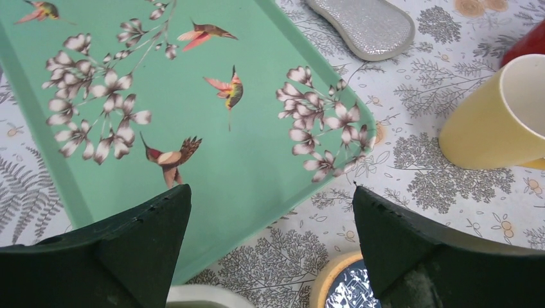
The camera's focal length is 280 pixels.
- Left or right: which way must the jaws travel to line up with the green tray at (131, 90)?
(a) right
(b) left
- (b) left
- Tell me whether the jaws would still fall short of the green tray once pushed 30 cm along their axis.
(a) No
(b) Yes
- (a) No
- How far is it, along the gripper's heading, from the fingertips to the red mug?
(a) 20.4 cm
(b) 12.2 cm
- (a) 20.4 cm
- Looking at the image, how far left or right of the fingertips is the red mug?
(a) left: 28.1 cm
(b) right: 28.1 cm
- (b) right: 28.1 cm
